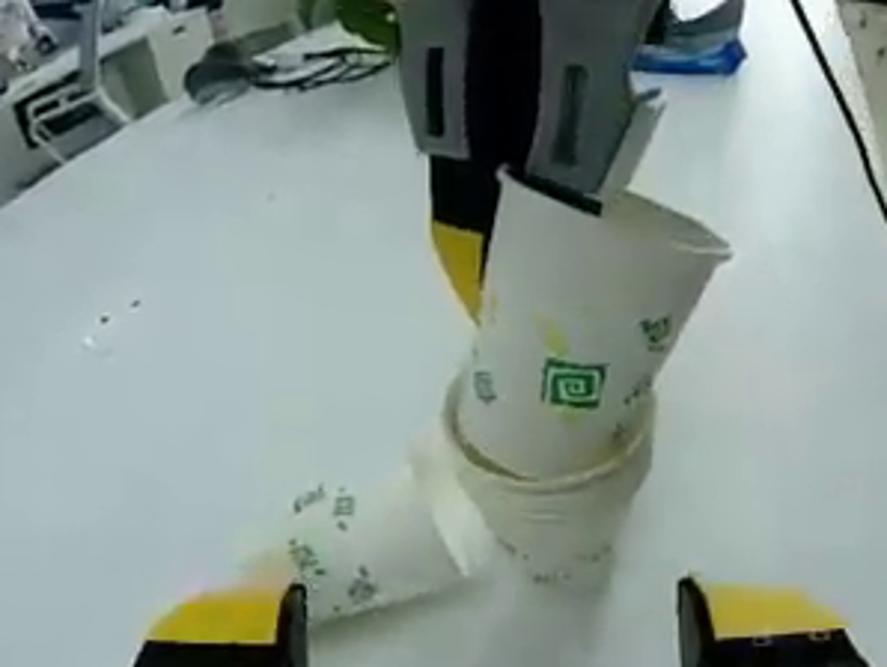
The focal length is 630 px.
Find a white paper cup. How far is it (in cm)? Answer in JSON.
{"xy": [558, 525], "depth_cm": 20.6}
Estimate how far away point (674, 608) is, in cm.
24.2
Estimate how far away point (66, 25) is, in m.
3.455
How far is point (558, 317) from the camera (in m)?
0.170
